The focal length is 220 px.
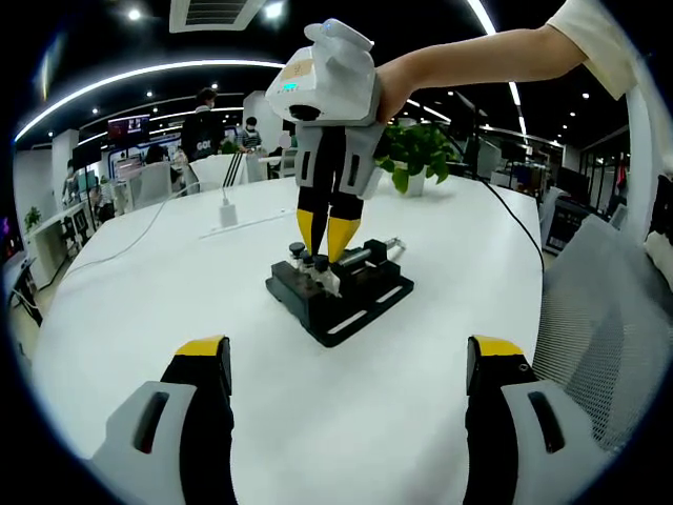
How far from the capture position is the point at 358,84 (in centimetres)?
12.5

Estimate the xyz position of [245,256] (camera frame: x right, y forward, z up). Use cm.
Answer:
(-17.4, 36.7, -1.8)

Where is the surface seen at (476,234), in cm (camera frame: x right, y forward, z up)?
(33.7, 49.5, 3.0)

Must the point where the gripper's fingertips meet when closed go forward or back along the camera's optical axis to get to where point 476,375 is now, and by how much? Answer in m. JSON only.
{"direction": "back", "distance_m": 0.042}

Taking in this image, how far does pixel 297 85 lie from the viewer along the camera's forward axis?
11.2 centimetres

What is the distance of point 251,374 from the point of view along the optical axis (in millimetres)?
163

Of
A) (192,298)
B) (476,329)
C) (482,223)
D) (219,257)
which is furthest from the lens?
(482,223)

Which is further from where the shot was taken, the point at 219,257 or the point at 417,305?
the point at 219,257

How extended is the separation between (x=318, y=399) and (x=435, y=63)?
0.32 metres

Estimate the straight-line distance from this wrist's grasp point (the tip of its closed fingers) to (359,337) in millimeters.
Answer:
105

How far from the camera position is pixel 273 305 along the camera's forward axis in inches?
10.00

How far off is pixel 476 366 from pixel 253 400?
0.16 m

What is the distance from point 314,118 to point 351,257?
7.16 inches

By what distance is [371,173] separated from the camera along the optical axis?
0.17m

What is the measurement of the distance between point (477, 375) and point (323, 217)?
181 millimetres

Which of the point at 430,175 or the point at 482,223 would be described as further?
the point at 430,175

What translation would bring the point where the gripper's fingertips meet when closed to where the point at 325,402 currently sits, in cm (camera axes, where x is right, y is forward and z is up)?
(-1.8, 2.9, -6.5)

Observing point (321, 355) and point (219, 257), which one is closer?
point (321, 355)

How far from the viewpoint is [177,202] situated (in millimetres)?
802

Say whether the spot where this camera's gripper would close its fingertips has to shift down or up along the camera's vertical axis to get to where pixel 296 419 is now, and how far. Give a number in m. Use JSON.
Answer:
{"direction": "down", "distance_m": 0.072}

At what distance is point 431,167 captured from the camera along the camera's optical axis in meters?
0.73

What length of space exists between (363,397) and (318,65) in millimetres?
242

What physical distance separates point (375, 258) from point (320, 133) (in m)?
0.18

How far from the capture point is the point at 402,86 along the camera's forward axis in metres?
0.16

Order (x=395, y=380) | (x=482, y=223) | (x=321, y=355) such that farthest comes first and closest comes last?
1. (x=482, y=223)
2. (x=321, y=355)
3. (x=395, y=380)

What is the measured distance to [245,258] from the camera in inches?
14.22

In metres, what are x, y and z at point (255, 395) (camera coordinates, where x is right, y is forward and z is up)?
(-0.074, 0.143, -0.123)
